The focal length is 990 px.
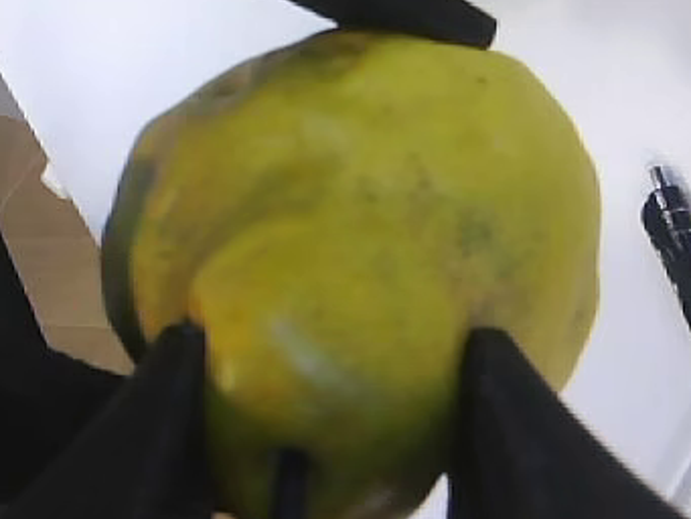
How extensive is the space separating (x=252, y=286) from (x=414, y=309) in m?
0.018

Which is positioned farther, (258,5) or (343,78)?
(258,5)

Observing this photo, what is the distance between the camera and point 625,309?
1.179 ft

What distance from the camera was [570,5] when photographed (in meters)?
0.386

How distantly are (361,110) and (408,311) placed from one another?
0.031m

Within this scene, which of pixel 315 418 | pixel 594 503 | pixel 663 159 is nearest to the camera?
pixel 594 503

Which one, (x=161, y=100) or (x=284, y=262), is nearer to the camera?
(x=284, y=262)

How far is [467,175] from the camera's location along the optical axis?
0.408ft

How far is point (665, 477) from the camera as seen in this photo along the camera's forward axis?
34.5cm

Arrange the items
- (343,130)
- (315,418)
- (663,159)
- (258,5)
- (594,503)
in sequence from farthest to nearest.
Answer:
(258,5) > (663,159) > (343,130) > (315,418) > (594,503)

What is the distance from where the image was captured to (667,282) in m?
0.350

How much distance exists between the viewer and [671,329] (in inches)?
13.72

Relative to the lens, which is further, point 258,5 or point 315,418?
point 258,5

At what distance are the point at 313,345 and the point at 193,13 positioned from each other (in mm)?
445

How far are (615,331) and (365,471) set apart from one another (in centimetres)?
27.1

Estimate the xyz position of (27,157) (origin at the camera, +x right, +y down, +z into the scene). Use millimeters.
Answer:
(-620, -199, 1926)

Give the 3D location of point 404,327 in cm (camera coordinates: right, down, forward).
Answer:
(0.6, 0.7, 10.9)

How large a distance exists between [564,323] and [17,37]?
0.559 metres

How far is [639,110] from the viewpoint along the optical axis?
1.195 feet

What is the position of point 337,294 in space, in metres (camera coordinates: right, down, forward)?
(-0.001, 0.004, 0.109)

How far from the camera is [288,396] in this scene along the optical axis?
0.104 m

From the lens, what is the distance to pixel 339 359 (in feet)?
0.345
